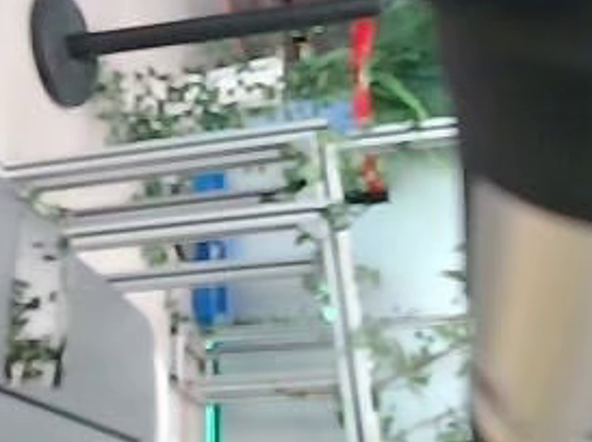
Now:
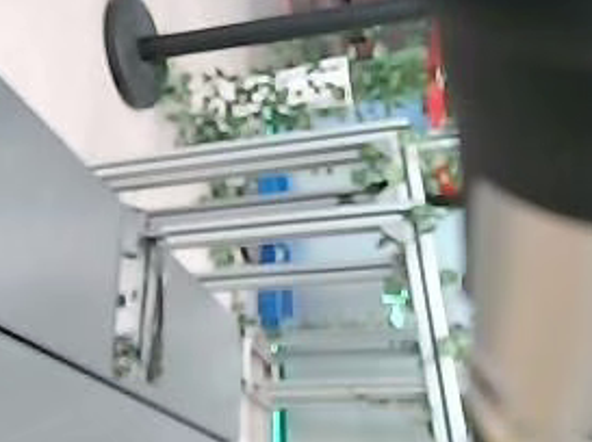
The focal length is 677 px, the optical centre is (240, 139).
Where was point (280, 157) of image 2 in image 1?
[211, 155]
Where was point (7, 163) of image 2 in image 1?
out of view
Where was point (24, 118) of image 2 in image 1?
out of view
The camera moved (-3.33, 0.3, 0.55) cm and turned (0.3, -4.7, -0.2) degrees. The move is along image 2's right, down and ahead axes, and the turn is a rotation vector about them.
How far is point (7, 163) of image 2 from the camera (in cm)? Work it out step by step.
In image 1: out of view, so can't triangulate
Estimated depth ~ 36.3 cm
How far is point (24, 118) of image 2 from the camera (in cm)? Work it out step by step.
In image 1: out of view, so can't triangulate
Estimated depth ~ 38.8 cm
